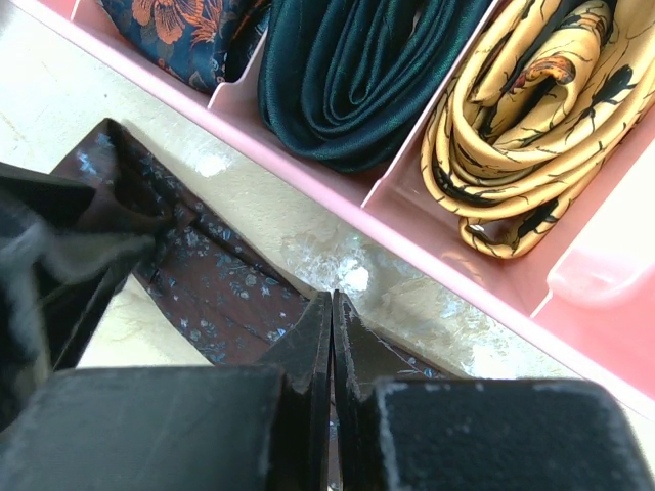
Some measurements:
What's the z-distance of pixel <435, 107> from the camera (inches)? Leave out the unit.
5.1

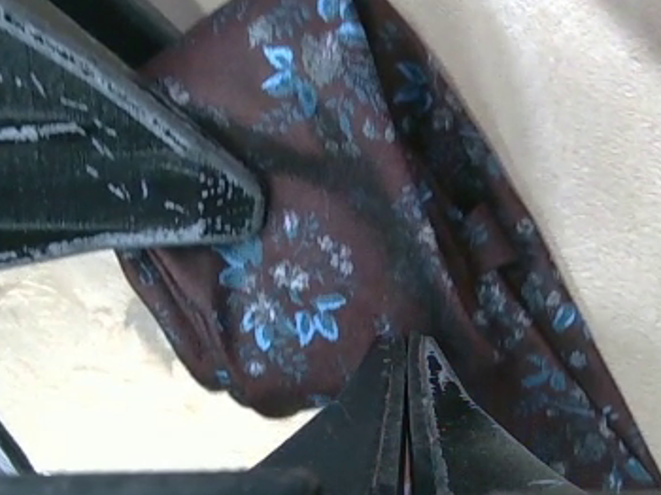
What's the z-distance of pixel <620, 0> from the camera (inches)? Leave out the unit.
5.9

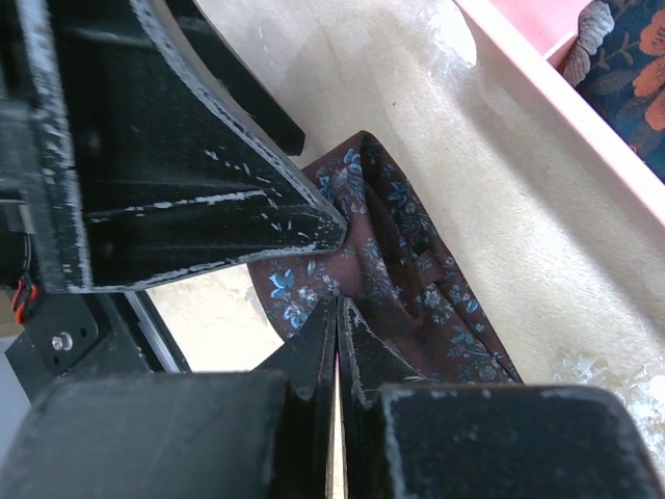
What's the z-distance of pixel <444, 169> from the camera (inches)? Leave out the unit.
7.2

